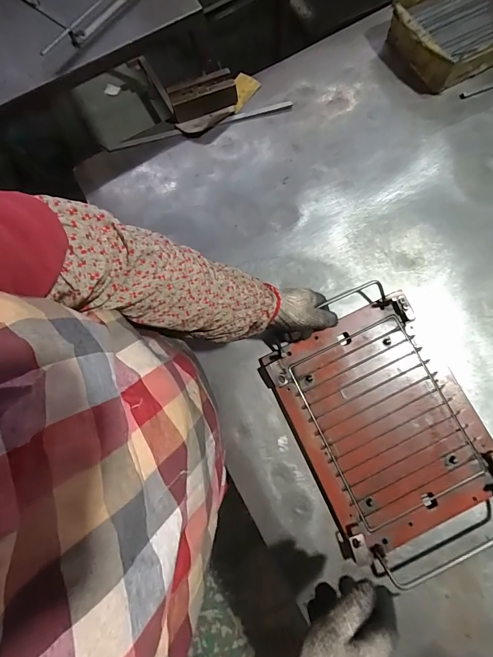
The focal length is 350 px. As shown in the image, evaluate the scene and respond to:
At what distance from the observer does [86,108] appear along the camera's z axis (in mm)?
1529

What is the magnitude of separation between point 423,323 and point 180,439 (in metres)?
0.430

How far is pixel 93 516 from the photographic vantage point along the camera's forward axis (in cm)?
19.7

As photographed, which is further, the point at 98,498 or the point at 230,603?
the point at 230,603

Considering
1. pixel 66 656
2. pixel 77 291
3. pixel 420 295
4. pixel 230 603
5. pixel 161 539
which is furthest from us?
pixel 230 603

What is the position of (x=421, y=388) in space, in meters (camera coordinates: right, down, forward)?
(0.259, 0.084, 0.534)

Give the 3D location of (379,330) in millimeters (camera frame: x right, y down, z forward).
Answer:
(206, -1, 550)

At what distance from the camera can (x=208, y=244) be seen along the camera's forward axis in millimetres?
598

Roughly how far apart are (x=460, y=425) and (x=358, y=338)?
0.183 meters

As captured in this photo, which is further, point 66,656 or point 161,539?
point 161,539

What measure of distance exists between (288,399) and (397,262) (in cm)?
28.6

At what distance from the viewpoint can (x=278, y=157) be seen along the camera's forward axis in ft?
2.020

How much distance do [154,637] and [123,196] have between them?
597mm

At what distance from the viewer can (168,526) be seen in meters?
0.246

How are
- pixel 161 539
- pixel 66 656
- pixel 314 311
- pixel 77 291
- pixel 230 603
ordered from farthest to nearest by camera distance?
pixel 230 603, pixel 314 311, pixel 77 291, pixel 161 539, pixel 66 656

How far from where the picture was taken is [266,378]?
57.1cm

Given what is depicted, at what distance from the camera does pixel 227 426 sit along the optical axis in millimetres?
565

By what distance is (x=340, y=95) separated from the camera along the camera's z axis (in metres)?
0.626

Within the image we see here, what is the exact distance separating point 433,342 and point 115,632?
512 millimetres

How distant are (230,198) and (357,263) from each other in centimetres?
24.5

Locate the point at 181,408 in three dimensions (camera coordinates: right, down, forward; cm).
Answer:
(-5.3, 6.3, 30.5)

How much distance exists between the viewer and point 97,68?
0.519 m
